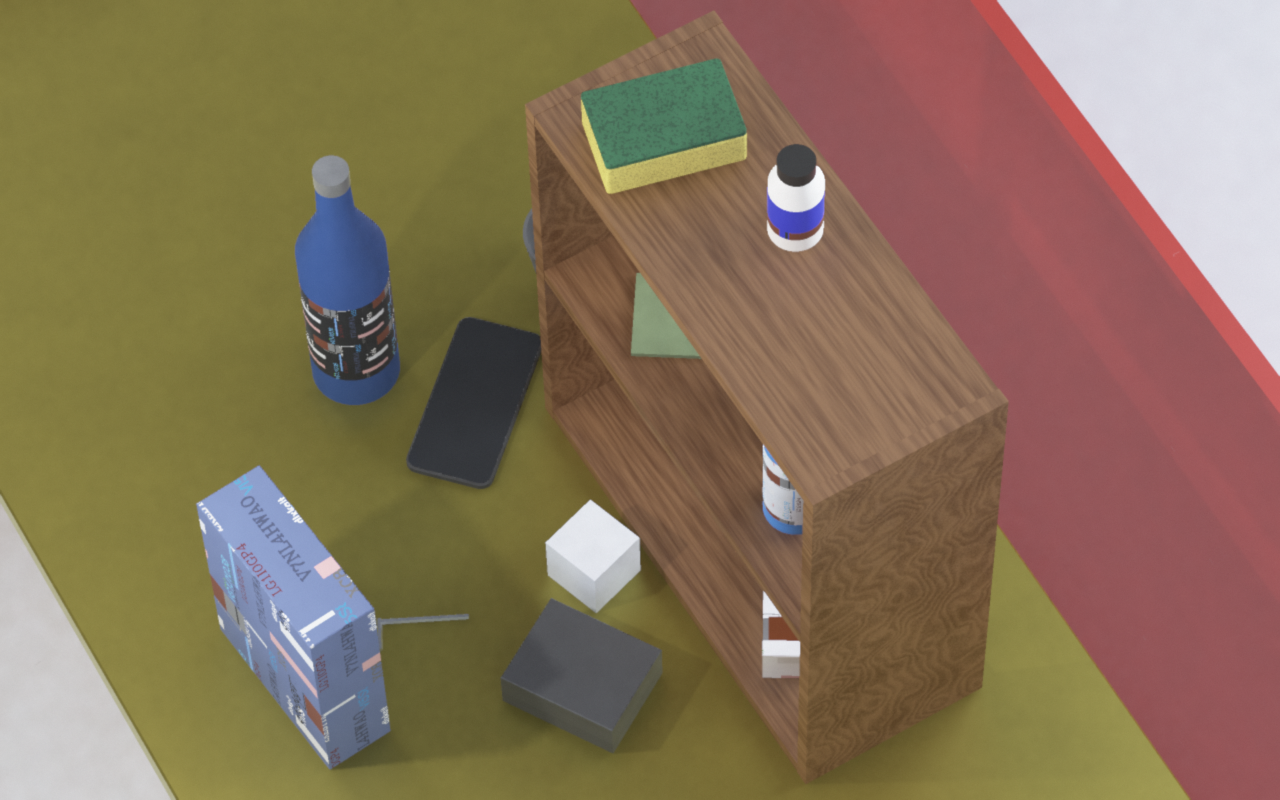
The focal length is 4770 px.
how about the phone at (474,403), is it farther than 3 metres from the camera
Yep

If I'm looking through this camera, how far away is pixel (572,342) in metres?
Looking through the camera, pixel (572,342) is about 3.99 metres away.

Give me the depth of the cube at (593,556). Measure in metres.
Seen from the camera, the cube at (593,556) lies at a depth of 3.94 metres.

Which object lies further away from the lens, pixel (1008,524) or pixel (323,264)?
From the camera's viewpoint, the farther of pixel (1008,524) and pixel (323,264) is pixel (1008,524).

